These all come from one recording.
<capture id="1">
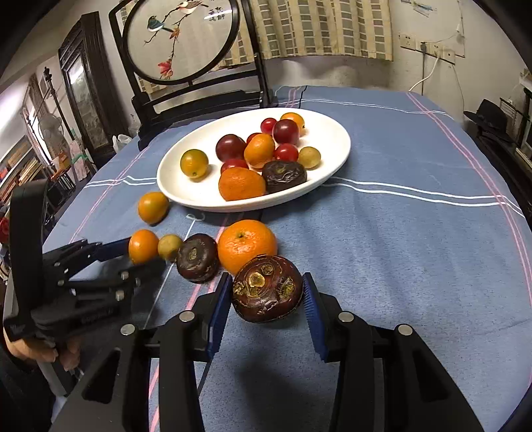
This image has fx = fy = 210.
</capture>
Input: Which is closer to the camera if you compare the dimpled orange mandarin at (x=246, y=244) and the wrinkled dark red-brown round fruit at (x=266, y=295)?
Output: the wrinkled dark red-brown round fruit
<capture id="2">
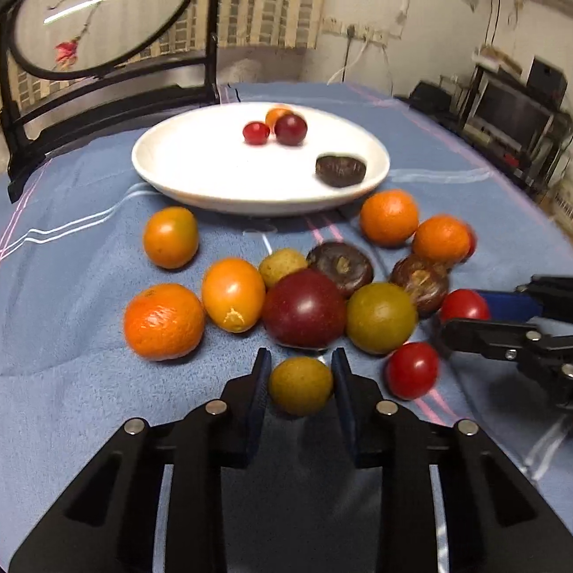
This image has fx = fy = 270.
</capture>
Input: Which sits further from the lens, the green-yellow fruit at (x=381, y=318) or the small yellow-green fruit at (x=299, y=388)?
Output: the green-yellow fruit
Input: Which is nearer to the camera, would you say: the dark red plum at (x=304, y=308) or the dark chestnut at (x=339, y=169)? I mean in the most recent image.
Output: the dark red plum
